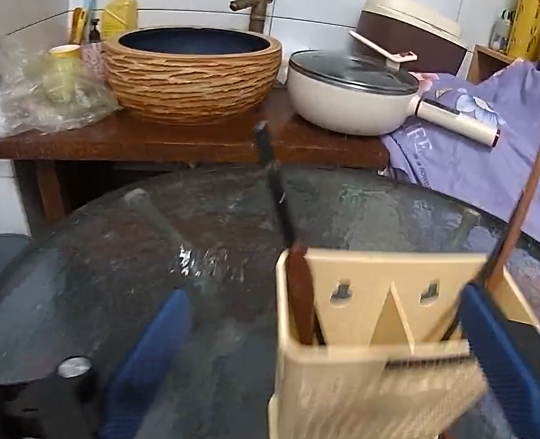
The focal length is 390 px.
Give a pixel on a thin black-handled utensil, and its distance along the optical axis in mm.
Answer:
[277, 197], 196 mm

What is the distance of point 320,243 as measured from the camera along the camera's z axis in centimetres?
47.6

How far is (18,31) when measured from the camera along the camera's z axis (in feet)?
2.037

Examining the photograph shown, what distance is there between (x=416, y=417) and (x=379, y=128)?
610 mm

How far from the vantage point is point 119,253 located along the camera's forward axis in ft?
1.391

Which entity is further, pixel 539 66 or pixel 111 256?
pixel 539 66

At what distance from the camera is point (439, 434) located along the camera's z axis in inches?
10.34

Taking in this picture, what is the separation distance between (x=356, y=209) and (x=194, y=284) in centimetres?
26.3

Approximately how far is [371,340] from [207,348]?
0.508 feet

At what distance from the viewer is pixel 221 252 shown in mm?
448

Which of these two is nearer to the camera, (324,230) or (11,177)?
(324,230)

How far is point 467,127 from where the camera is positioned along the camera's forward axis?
67.0 cm

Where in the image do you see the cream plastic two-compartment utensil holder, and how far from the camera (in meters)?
(376, 362), 0.164 meters

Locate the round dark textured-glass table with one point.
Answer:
(175, 260)

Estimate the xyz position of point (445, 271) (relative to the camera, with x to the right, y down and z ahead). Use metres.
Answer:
(0.108, 0.034, 0.224)

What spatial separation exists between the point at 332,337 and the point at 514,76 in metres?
1.004

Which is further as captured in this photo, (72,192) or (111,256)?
(72,192)

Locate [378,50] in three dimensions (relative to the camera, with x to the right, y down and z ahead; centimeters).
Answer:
(22.1, -35.1, 73.1)

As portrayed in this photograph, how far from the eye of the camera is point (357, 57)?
0.814m

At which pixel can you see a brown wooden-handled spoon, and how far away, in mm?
(302,292), 197 mm

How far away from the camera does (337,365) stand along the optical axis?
0.164 metres
